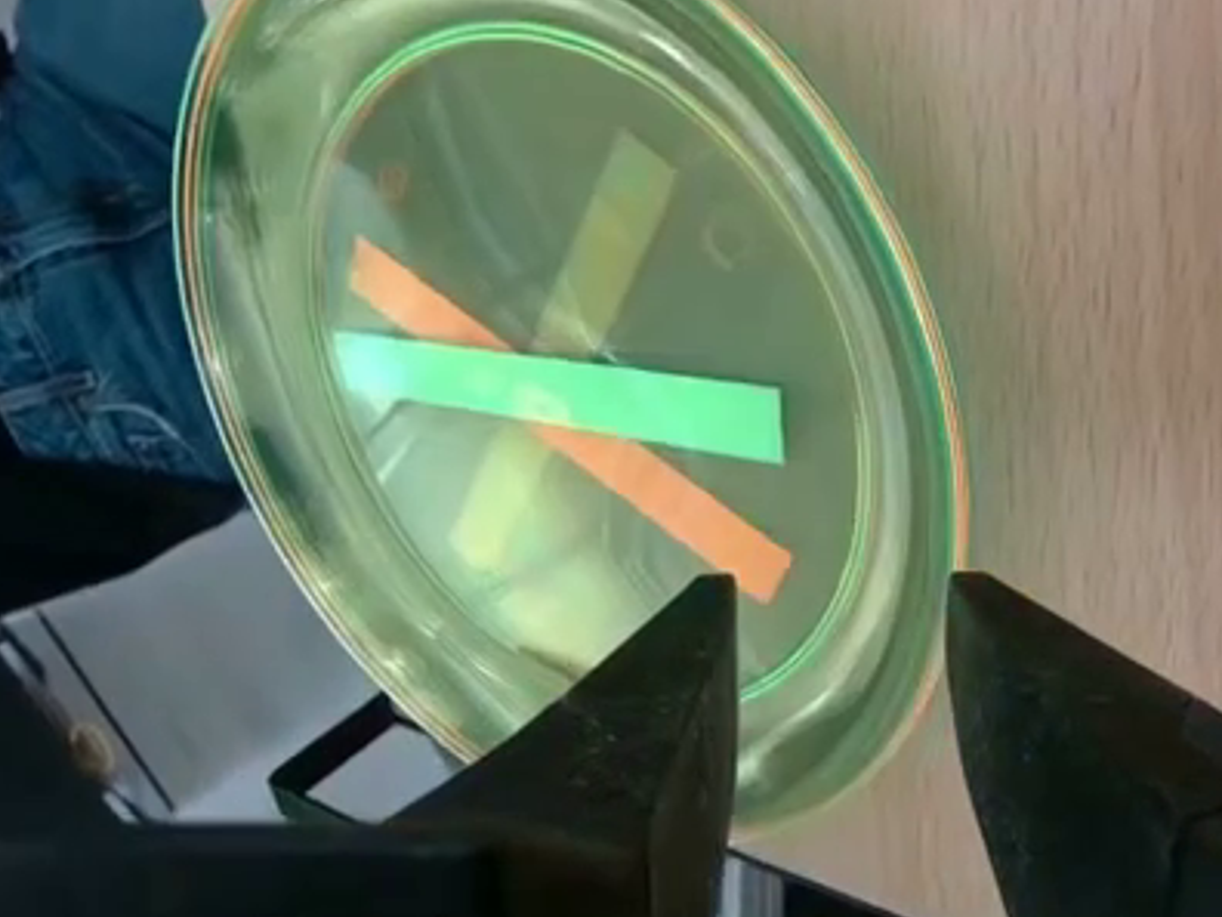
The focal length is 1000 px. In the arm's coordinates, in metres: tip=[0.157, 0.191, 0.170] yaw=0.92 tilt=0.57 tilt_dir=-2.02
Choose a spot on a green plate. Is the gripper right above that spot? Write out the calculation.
Green plate: pixel (569, 353)
Where the gripper would land: (951, 502)
Offset right in the picture ≈ -0.070 m
Offset up in the picture ≈ 0.003 m
Picture right, in the arm's axes = (cos(yaw), sin(yaw)) = (cos(0.92), sin(0.92)) = (0.606, 0.796)
Picture up, in the arm's axes = (-sin(yaw), cos(yaw)) = (-0.796, 0.606)
Move = offset right × picture right + offset up × picture up = -0.070 × (0.606, 0.796) + 0.003 × (-0.796, 0.606) = (-0.045, -0.054) m
New position = tip + move = (0.157, 0.191) + (-0.045, -0.054) = (0.112, 0.137) m
Length of the move = √((-0.045)² + (-0.054)²) = 0.070 m
Lined up (within 0.02 m)? 0.070 ≥ 0.02, so no
